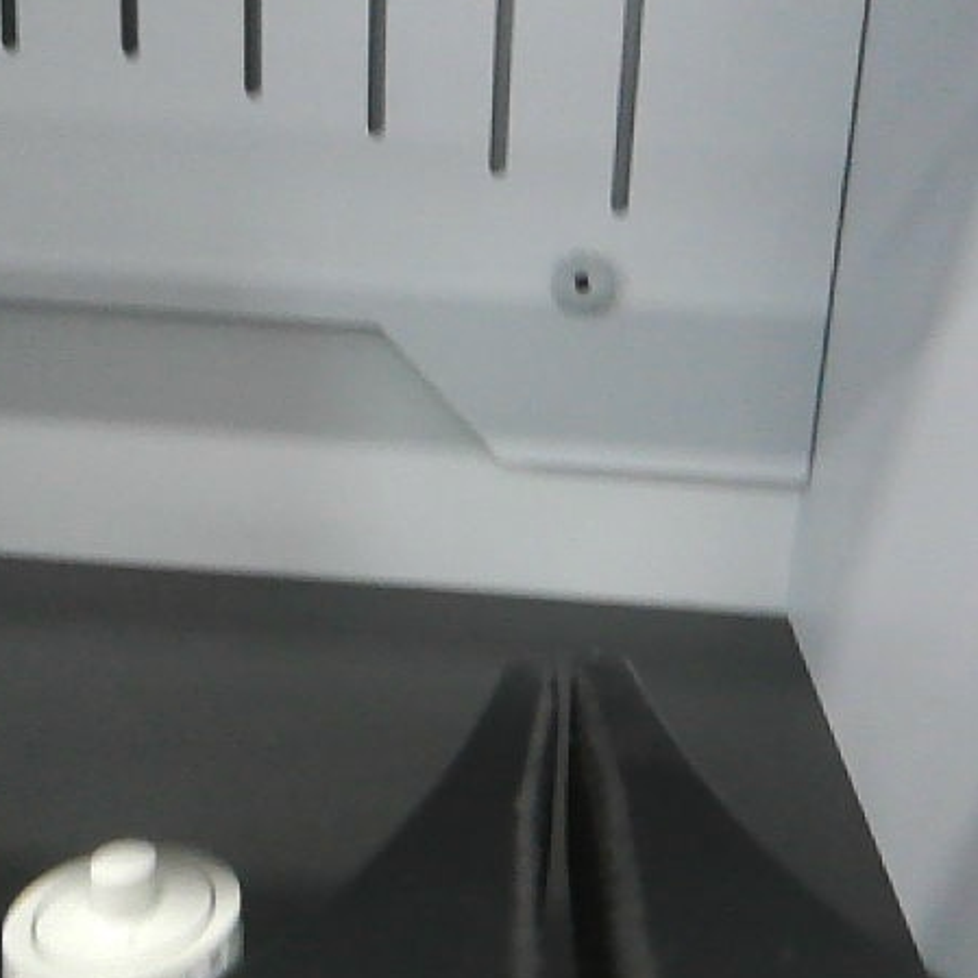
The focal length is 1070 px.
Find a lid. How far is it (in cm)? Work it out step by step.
Position in the image: (120, 931)
Endpoints: (3, 932), (242, 932)
Size in pixels = 242 − 3 = 239 px
True size ≈ 8.3 cm
Depth = focal length × true size ÷ size in pixels = 1070 × 8.3 ÷ 239 = 37.2 cm
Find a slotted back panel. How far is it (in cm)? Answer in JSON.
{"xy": [306, 199], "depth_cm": 85.8}
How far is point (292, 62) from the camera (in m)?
0.830
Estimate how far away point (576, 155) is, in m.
0.830
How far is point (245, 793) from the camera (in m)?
0.625
